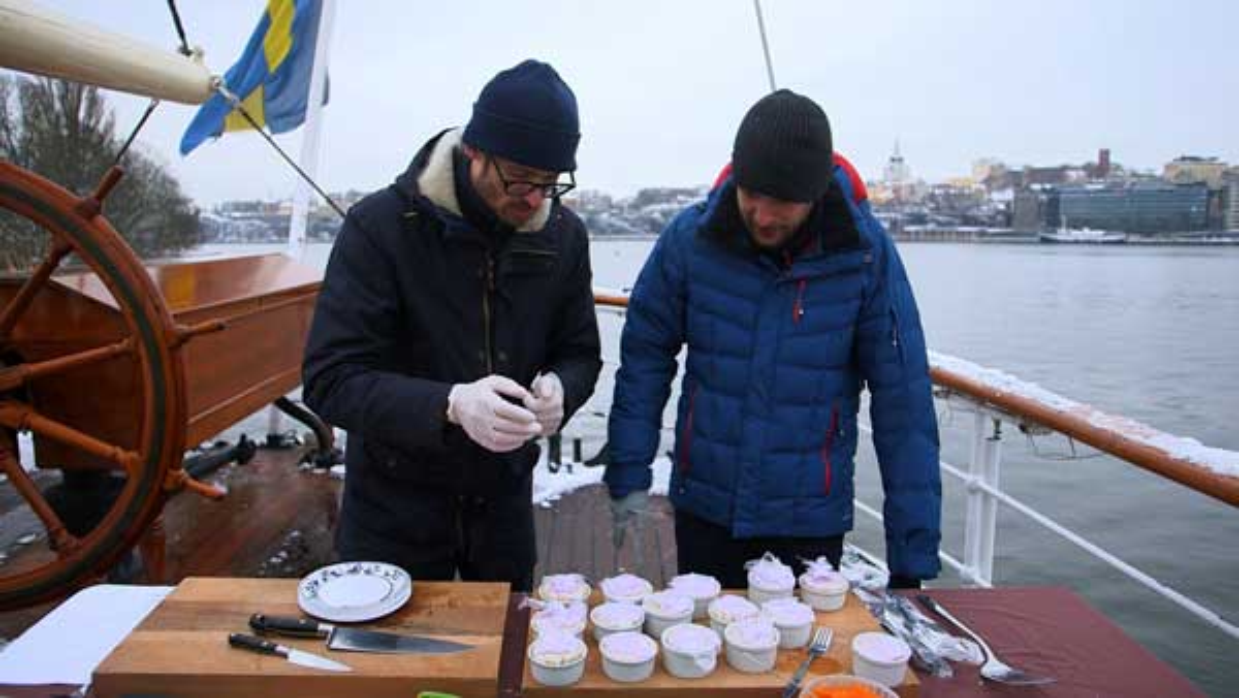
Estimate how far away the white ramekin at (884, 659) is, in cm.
100.2
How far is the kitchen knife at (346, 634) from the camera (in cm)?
100.0
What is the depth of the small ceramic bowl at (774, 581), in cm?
119.4
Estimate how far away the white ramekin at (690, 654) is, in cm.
99.3
